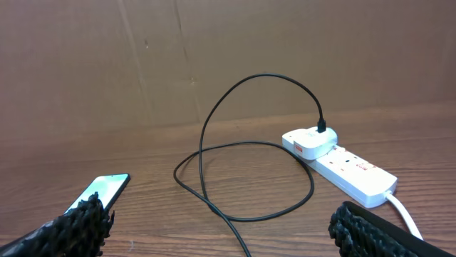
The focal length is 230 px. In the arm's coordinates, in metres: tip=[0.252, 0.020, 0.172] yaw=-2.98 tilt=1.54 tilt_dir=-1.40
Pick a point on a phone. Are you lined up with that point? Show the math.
Phone: pixel (108, 185)
Going straight down, the gripper lands: below the picture
Gap right in the picture ≈ -0.255 m
Gap up in the picture ≈ 0.271 m
Picture right, in the arm's axes = (cos(yaw), sin(yaw)) = (cos(-2.98), sin(-2.98)) = (-0.987, -0.161)
Picture up, in the arm's axes = (-sin(yaw), cos(yaw)) = (0.161, -0.987)
Move = gap right * picture right + gap up * picture up = -0.255 * (-0.987, -0.161) + 0.271 * (0.161, -0.987) = (0.295, -0.226) m
Goal = tip + move = (0.252, 0.020) + (0.295, -0.226) = (0.547, -0.206) m
Length of the move = sqrt(0.295^2 + (-0.226)^2) = 0.372 m
Lined up (within 0.02 m)? 0.372 >= 0.02, so no
